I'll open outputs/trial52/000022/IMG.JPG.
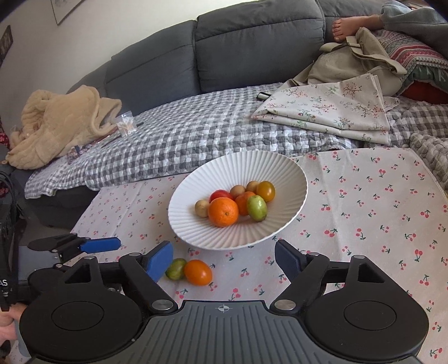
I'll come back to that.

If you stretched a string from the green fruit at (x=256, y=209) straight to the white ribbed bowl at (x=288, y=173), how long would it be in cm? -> Approximately 8.9 cm.
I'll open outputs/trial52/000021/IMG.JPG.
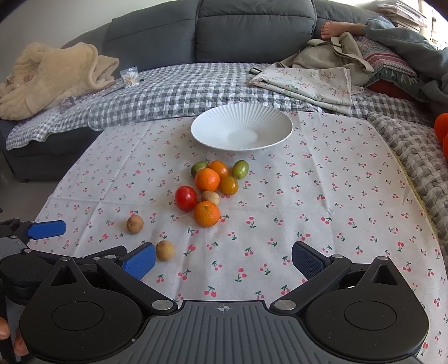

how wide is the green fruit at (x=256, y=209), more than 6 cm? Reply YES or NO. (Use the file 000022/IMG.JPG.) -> NO.
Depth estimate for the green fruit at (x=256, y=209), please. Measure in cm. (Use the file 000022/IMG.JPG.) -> The camera is 27.1 cm from the green fruit at (x=256, y=209).
